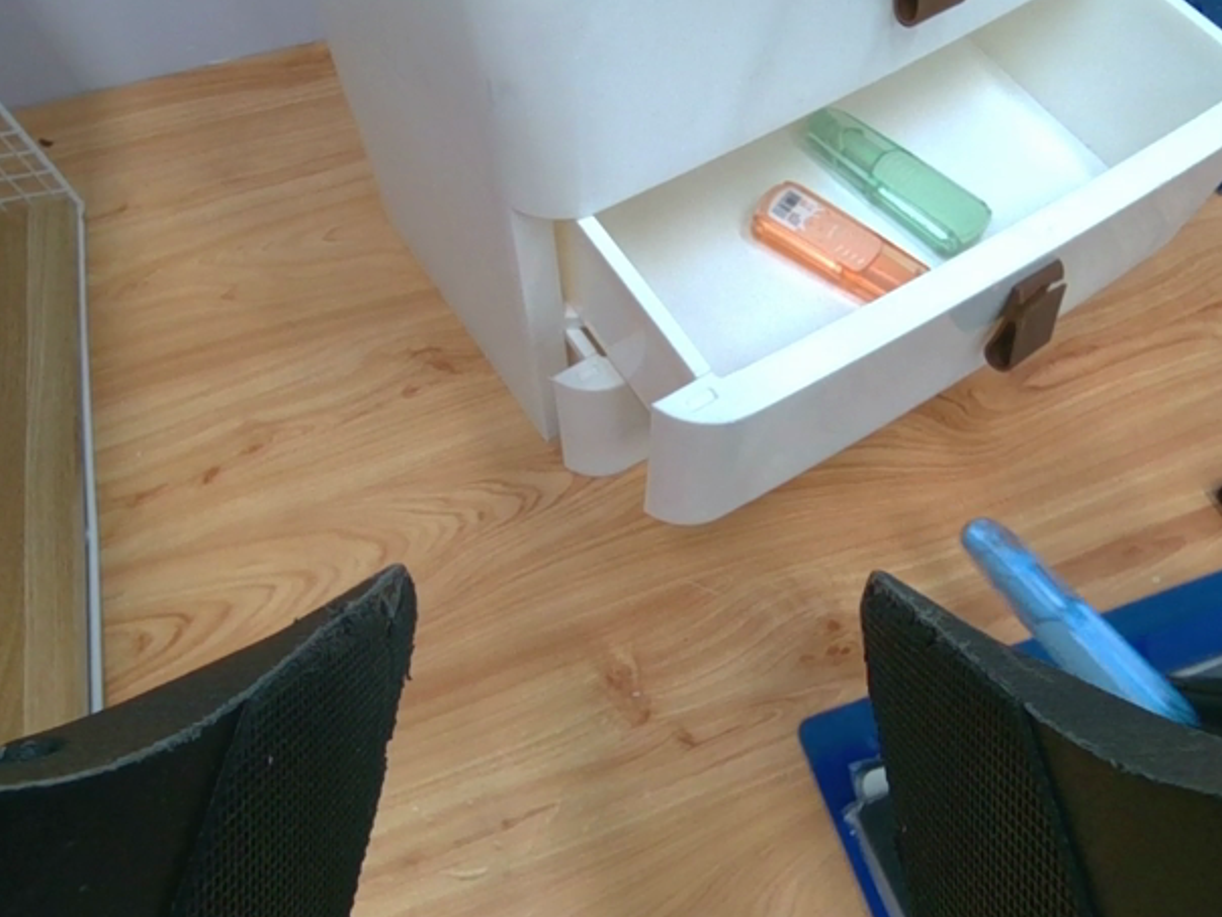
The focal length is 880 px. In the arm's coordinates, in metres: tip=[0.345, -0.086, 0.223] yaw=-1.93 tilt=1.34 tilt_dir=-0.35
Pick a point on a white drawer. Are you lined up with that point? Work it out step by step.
White drawer: at (1091, 110)
Where the gripper would land, going straight down: (640, 778)
Error right in the image: about 0.183 m
Error up in the image: about 0.250 m
Image right, in the arm's axes = (cos(yaw), sin(yaw)) = (cos(-1.93), sin(-1.93)) = (-0.352, -0.936)
Image up, in the arm's axes = (-sin(yaw), cos(yaw)) = (0.936, -0.352)
Move = error right * image right + error up * image up = 0.183 * (-0.352, -0.936) + 0.250 * (0.936, -0.352) = (0.170, -0.259) m
Goal = tip + move = (0.345, -0.086) + (0.170, -0.259) = (0.515, -0.345) m
Length of the move = sqrt(0.170^2 + (-0.259)^2) = 0.310 m
Lined up (within 0.02 m)? 0.310 >= 0.02, so no
